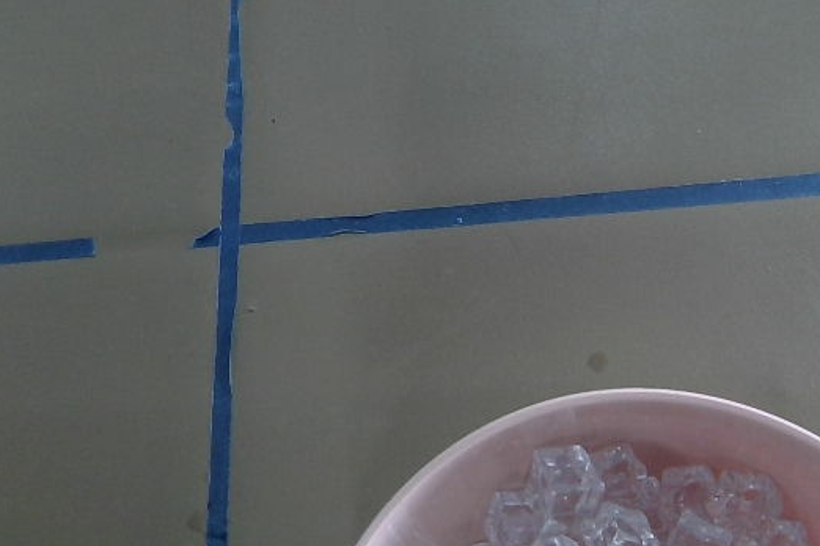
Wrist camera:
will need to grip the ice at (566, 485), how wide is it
0.025 meters

